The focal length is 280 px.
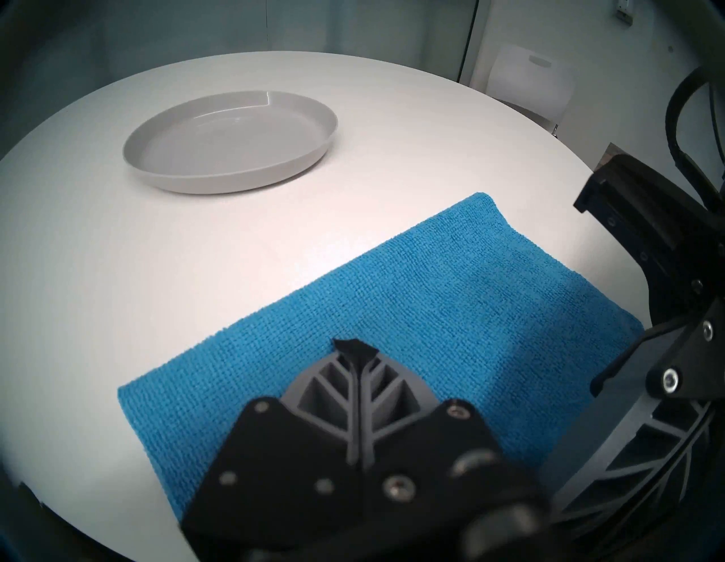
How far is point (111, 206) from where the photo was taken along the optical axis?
0.172 meters

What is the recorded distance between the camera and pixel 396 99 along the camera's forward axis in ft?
1.178

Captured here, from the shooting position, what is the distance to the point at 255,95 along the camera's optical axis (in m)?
0.277

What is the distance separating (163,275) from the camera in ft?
0.455

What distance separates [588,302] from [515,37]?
6.174ft

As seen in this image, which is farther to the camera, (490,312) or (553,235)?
(553,235)

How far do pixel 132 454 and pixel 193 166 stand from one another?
0.672 ft

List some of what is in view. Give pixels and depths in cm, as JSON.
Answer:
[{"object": "blue napkin", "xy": [411, 314], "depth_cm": 13.1}]

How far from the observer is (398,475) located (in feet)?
0.172

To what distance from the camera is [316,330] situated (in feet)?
0.393

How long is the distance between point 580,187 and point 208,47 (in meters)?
0.895

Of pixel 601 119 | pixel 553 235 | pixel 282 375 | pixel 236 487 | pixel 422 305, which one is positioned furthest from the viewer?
pixel 601 119

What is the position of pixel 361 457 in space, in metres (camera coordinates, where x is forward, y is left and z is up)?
(0.064, 0.000, -0.044)

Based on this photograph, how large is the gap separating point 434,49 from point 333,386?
170.3 centimetres

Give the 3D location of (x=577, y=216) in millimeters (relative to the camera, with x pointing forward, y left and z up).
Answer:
(218, -190, 54)

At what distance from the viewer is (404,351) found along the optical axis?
4.66 inches

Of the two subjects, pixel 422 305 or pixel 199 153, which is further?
pixel 199 153

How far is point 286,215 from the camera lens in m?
0.178
